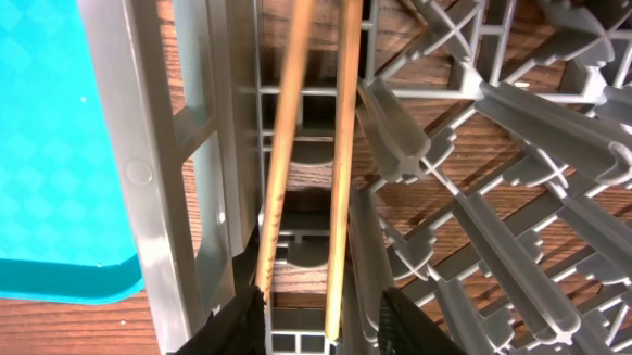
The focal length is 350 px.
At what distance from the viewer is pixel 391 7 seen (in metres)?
0.14

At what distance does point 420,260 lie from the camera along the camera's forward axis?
163 millimetres

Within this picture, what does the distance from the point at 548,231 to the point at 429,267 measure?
70 millimetres

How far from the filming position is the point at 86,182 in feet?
0.60

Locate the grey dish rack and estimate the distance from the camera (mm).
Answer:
(182,146), 83 mm

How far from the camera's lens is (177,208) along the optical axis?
0.08m

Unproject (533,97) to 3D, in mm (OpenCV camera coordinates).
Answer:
(76, -28, 121)

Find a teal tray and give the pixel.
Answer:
(41,146)

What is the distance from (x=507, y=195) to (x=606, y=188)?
49 millimetres

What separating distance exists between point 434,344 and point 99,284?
0.671ft

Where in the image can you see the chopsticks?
(345, 146)

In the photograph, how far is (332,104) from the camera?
15.9 cm

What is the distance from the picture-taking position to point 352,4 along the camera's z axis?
12.1 cm

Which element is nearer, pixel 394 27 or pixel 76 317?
pixel 394 27

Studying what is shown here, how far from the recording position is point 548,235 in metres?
0.19

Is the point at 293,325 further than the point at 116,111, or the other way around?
the point at 293,325

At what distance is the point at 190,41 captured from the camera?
0.319 feet

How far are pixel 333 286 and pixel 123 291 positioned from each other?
0.391ft

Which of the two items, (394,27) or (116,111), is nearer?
(116,111)

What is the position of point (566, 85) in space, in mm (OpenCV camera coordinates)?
(111, -41, 153)
